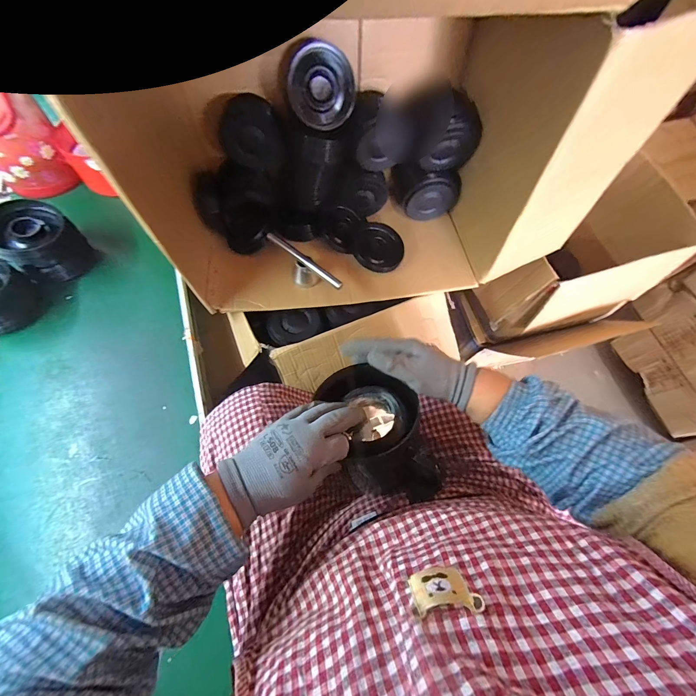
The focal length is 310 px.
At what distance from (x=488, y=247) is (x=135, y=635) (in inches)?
31.30

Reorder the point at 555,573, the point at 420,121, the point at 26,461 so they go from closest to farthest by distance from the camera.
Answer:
the point at 555,573
the point at 26,461
the point at 420,121

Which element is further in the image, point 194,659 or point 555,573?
point 194,659

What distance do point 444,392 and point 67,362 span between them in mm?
665

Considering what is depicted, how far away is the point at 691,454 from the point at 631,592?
16.1 cm

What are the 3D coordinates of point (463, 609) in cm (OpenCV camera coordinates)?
(7.1, 16.1, 19.3)

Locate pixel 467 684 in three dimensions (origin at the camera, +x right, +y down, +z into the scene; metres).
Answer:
(0.059, 0.165, 0.154)

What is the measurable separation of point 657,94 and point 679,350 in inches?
43.26

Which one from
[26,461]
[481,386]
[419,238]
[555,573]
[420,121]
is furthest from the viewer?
[419,238]

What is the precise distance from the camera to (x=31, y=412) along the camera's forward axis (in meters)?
0.54

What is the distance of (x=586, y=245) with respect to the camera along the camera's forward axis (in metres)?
1.16

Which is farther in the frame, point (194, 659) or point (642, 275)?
point (642, 275)

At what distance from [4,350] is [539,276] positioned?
3.783ft

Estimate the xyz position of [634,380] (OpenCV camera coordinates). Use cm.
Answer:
(125.7, 14.4, 137.5)

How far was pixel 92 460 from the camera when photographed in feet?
1.68

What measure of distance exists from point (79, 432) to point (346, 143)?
746 millimetres

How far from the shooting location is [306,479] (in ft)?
0.99

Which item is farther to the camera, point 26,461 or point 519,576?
point 26,461

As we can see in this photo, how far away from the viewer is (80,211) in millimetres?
780

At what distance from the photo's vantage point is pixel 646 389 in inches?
52.50

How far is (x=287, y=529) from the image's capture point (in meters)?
0.40

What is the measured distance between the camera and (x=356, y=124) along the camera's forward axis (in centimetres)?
64.2

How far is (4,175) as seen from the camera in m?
0.71
